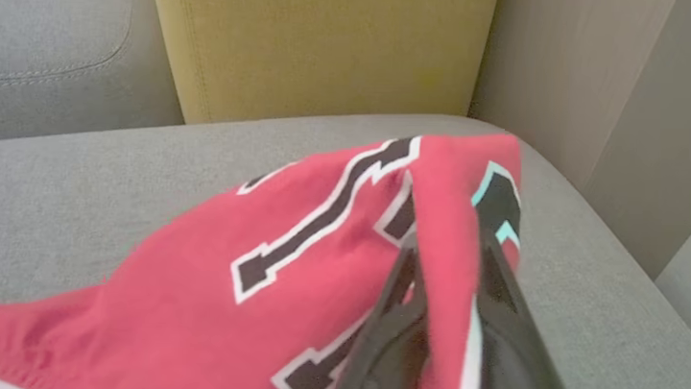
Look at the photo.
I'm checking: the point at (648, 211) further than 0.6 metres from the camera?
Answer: No.
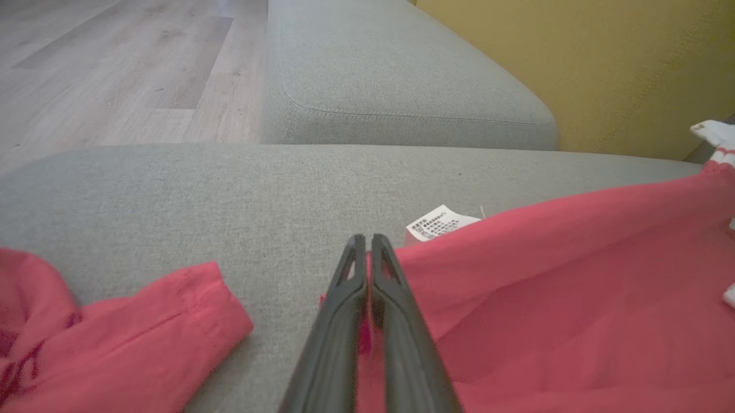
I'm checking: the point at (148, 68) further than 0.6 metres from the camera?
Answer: Yes.
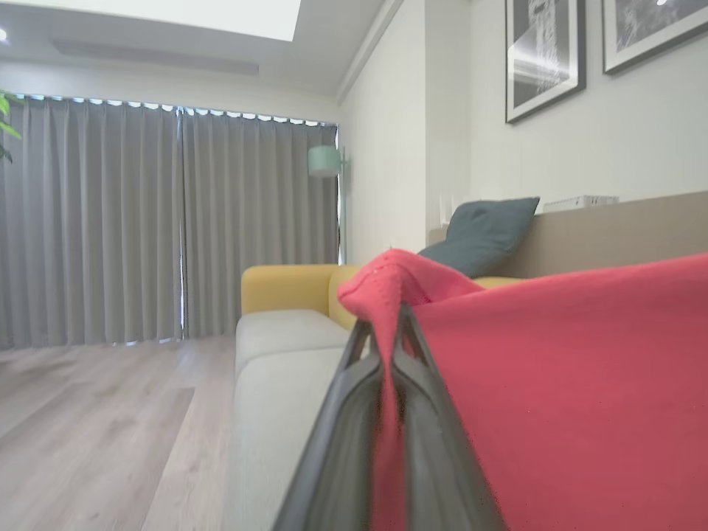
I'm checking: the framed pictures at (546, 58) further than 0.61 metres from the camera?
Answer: Yes.
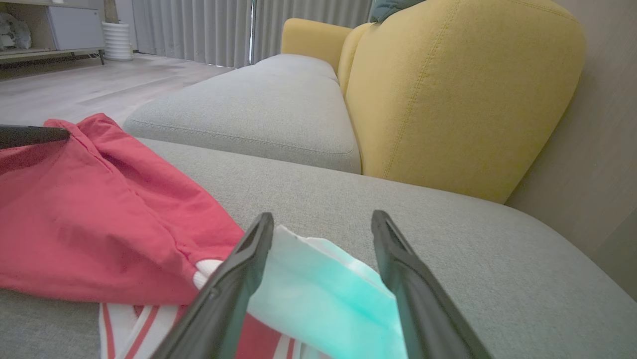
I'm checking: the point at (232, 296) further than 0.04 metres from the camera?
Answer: Yes.
